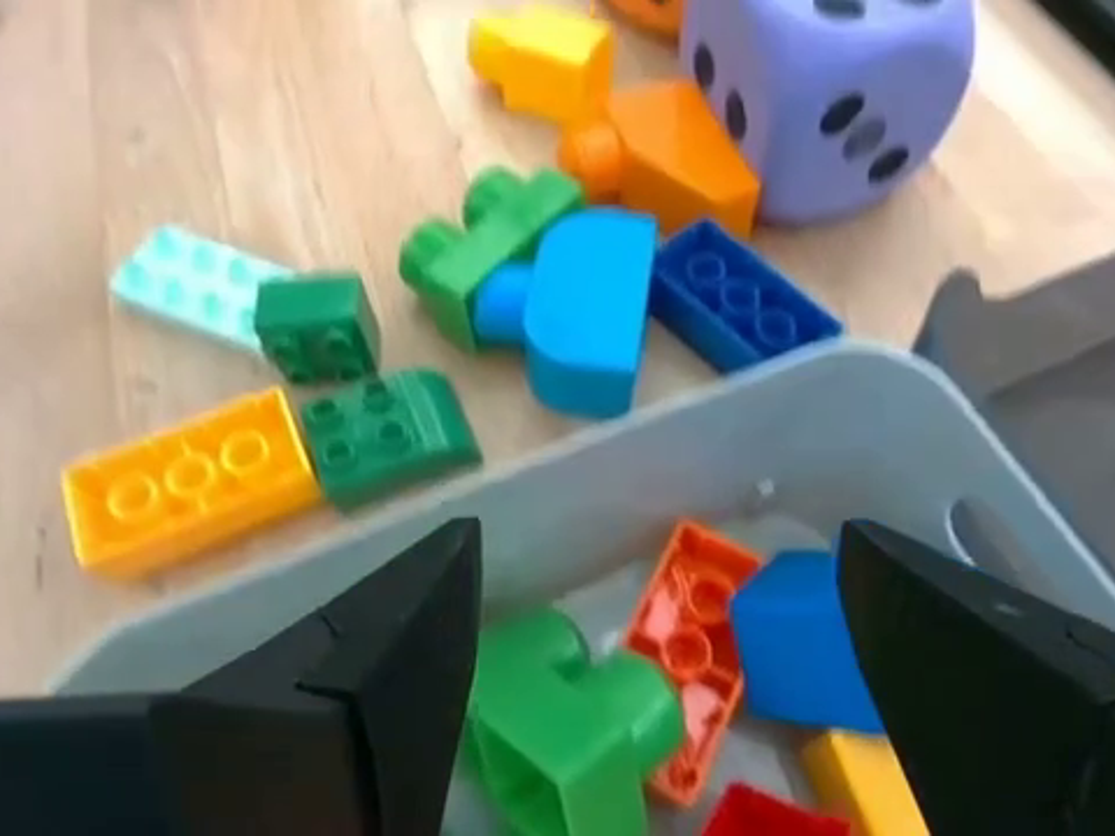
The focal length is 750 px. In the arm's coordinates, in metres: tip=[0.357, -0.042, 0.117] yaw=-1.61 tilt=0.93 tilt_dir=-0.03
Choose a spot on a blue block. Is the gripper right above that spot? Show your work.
Blue block: at (732, 310)
Where the gripper would land: (644, 672)
Error right in the picture ≈ 0.034 m
Error up in the picture ≈ 0.120 m
Picture right, in the arm's axes = (cos(yaw), sin(yaw)) = (cos(-1.61), sin(-1.61)) = (-0.039, -0.999)
Picture up, in the arm's axes = (-sin(yaw), cos(yaw)) = (0.999, -0.039)
Move = error right × picture right + error up × picture up = 0.034 × (-0.039, -0.999) + 0.120 × (0.999, -0.039) = (0.119, -0.039) m
New position = tip + move = (0.357, -0.042) + (0.119, -0.039) = (0.476, -0.081) m
Distance to move = √(0.119² + (-0.039)²) = 0.125 m
Lined up (within 0.02 m)? 0.125 ≥ 0.02, so no
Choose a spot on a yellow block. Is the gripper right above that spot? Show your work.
Yellow block: at (540, 45)
Where the gripper would land: (644, 672)
Error right in the picture ≈ -0.033 m
Error up in the picture ≈ 0.244 m
Picture right, in the arm's axes = (cos(yaw), sin(yaw)) = (cos(-1.61), sin(-1.61)) = (-0.039, -0.999)
Picture up, in the arm's axes = (-sin(yaw), cos(yaw)) = (0.999, -0.039)
Move = error right × picture right + error up × picture up = -0.033 × (-0.039, -0.999) + 0.244 × (0.999, -0.039) = (0.245, 0.023) m
New position = tip + move = (0.357, -0.042) + (0.245, 0.023) = (0.602, -0.019) m
Distance to move = √(0.245² + 0.023²) = 0.246 m
Lined up (within 0.02 m)? 0.246 ≥ 0.02, so no
